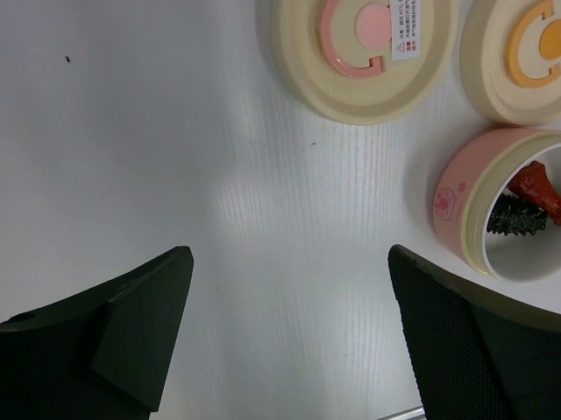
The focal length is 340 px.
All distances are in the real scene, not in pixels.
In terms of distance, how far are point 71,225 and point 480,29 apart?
29.5 cm

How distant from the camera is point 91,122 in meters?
0.198

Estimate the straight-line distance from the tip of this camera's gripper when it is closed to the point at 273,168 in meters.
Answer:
0.098

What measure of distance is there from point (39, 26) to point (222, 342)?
0.780ft

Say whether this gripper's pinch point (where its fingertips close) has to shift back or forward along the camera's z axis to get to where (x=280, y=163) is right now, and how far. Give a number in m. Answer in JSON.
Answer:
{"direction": "forward", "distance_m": 0.085}

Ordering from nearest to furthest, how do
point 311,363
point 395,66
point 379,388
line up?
point 395,66 → point 311,363 → point 379,388

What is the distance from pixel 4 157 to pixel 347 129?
210 mm

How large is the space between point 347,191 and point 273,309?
4.38 inches

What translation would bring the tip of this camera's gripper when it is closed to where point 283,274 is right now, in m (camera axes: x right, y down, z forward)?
(-0.002, 0.030, 0.117)

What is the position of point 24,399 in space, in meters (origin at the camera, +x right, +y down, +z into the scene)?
(-0.047, 0.034, 0.062)

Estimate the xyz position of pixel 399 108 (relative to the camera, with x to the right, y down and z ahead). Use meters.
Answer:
(0.075, -0.067, 0.224)

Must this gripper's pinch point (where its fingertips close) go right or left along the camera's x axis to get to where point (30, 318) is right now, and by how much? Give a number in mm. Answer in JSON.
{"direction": "left", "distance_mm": 57}

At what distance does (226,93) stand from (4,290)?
192mm

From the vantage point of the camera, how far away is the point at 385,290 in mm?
297

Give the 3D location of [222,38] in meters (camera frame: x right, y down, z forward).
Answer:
(-0.037, -0.101, 0.200)

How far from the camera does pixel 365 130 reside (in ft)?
0.792

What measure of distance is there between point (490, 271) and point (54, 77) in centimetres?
30.3

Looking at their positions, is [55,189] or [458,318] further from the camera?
[55,189]

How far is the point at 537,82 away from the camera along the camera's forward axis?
24.2 centimetres

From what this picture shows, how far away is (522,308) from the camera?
81 millimetres

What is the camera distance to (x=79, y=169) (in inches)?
8.09

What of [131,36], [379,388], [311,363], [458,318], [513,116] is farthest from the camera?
[379,388]

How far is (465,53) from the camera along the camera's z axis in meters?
0.234

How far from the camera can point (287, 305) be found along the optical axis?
0.277 meters

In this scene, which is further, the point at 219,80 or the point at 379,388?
the point at 379,388

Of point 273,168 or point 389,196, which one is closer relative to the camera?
point 273,168

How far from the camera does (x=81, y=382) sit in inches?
2.88
